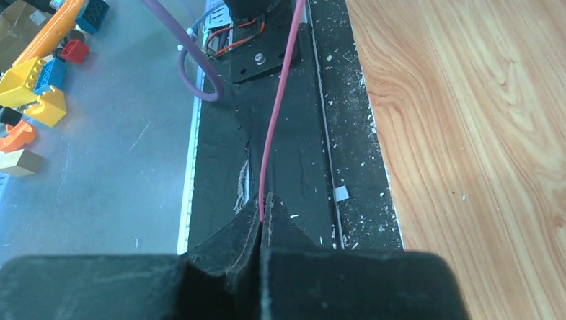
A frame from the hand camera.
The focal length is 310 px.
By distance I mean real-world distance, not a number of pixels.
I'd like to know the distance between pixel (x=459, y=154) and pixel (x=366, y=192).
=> Roughly 2.4 inches.
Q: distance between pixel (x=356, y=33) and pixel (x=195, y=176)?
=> Straight line: 7.3 inches.
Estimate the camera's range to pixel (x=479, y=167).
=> About 7.1 inches.
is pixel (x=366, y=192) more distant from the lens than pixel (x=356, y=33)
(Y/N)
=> N
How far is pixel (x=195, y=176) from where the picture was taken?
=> It's roughly 10.5 inches from the lens.
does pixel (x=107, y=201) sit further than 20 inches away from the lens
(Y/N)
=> N
